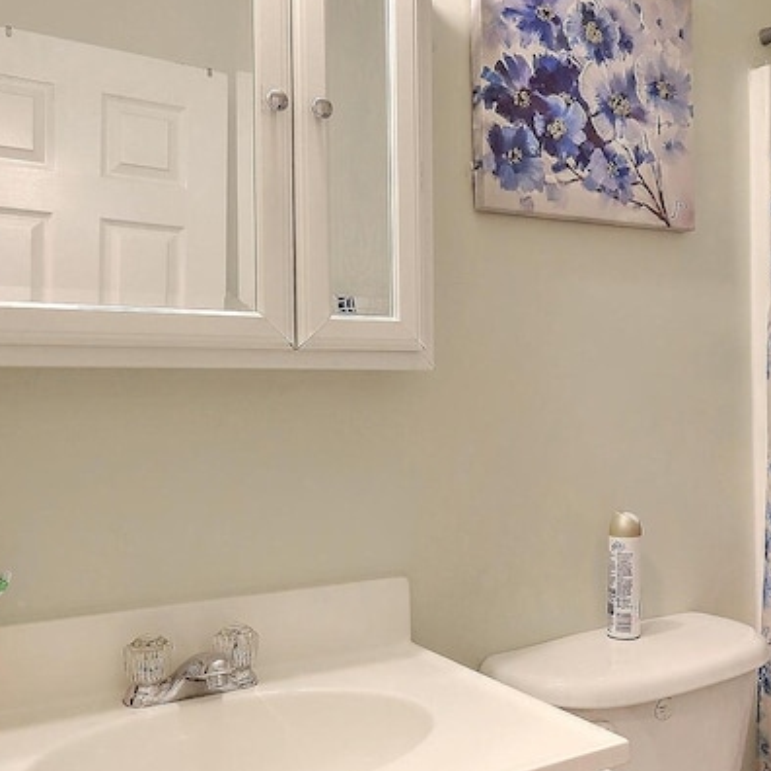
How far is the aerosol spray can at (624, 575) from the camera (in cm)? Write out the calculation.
Opposite edges: (625, 511), (623, 639)
Actual span ≈ 20.1 cm
Span in the image = √((625 - 623)² + (639 - 511)²) = 128 px
Focal length ≈ 900 px
Distance from the camera = focal length · actual span / span in the image = 900 · 20.1 / 128 = 141.3 cm
